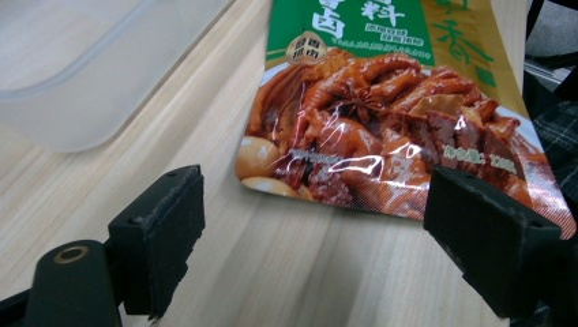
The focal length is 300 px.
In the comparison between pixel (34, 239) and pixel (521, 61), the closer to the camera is pixel (34, 239).
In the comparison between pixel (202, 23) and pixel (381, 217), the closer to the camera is pixel (381, 217).
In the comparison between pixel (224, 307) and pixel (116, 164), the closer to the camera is pixel (224, 307).
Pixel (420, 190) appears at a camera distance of 5.6 in.
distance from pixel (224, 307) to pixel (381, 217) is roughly 3.2 in
